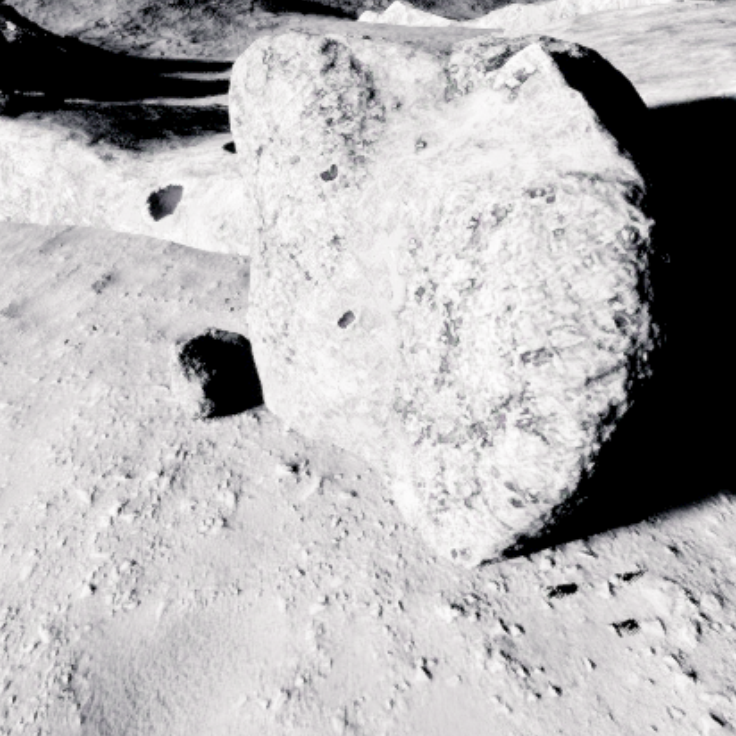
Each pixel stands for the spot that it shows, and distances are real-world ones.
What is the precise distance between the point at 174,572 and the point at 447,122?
282 centimetres

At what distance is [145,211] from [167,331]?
3588mm

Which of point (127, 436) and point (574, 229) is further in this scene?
point (127, 436)

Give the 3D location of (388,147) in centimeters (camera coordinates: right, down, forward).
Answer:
(11, -119, 292)

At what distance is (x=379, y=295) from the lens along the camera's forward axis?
3.03 metres

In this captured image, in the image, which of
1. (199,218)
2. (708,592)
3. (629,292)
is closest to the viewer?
(629,292)

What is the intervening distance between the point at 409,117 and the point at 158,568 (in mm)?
2822

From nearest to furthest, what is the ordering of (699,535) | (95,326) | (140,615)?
(699,535)
(140,615)
(95,326)

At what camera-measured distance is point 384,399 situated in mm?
3267

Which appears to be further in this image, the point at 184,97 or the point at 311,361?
the point at 184,97

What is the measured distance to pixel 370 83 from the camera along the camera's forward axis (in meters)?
3.02

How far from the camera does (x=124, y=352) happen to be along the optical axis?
214 inches

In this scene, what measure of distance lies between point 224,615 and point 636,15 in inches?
337

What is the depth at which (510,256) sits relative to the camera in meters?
2.34

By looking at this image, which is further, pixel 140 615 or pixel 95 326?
pixel 95 326

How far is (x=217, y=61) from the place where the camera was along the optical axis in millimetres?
26111

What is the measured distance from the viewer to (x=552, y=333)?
7.25 feet

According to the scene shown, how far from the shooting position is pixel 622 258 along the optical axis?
7.07 feet

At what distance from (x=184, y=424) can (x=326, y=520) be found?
1.57 metres

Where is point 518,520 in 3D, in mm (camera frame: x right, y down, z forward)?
(649, 637, 2561)

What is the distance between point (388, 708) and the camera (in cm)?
250

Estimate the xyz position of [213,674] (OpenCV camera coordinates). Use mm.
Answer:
(-691, 1343, 2773)

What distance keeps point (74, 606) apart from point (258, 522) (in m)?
1.02
